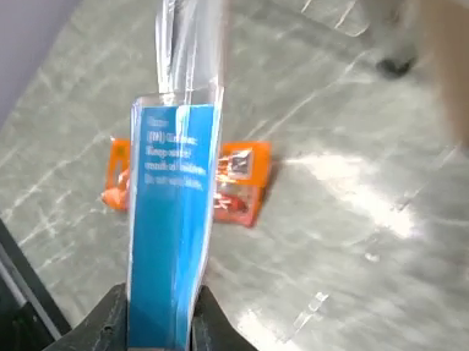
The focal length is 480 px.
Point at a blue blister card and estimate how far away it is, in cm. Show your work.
Position in the image: (173, 137)
Edge pixels: (131, 231), (208, 233)
Apparent span = √((208 − 131)² + (233 − 231)²) = 77 px
Physical span ≈ 2.0 cm
Depth = focal length × physical span / apparent span = 480 × 2.0 / 77 = 12.5 cm
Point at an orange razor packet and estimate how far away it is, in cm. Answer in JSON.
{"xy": [246, 159], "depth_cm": 41.9}
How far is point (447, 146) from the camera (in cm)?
35.0
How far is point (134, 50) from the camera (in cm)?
56.1
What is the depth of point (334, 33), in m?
0.420
